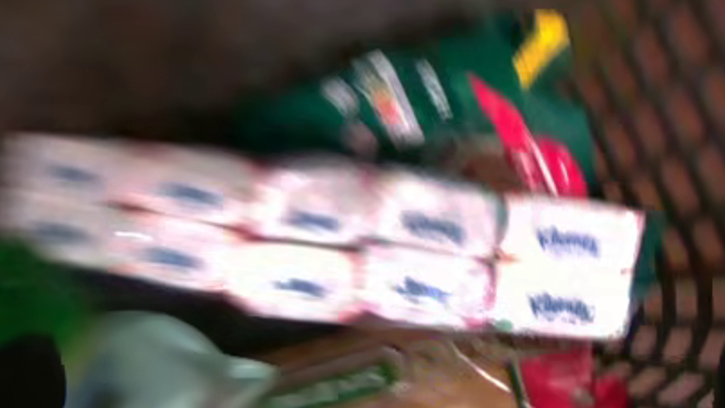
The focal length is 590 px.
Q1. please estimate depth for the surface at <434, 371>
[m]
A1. 0.282 m

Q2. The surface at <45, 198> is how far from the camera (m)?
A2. 0.223 m

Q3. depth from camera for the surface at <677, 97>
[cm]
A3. 30.4 cm

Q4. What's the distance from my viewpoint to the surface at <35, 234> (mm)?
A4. 228 mm

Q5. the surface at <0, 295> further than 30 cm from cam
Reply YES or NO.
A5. NO

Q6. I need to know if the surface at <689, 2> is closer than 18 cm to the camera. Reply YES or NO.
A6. NO

